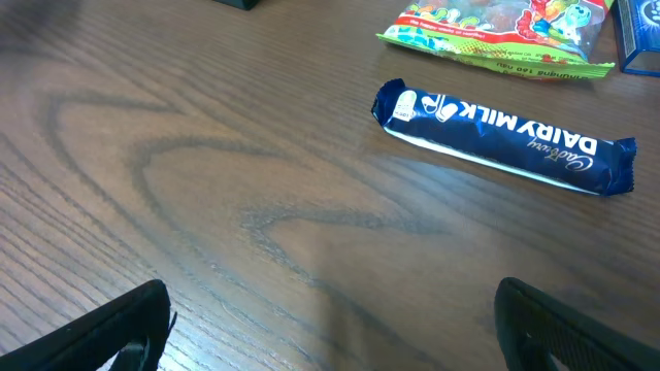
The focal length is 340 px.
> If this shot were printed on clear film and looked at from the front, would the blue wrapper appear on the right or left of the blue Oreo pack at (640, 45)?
left
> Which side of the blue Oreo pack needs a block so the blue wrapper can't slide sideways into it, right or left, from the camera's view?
left
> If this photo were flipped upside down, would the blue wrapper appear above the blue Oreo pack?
yes
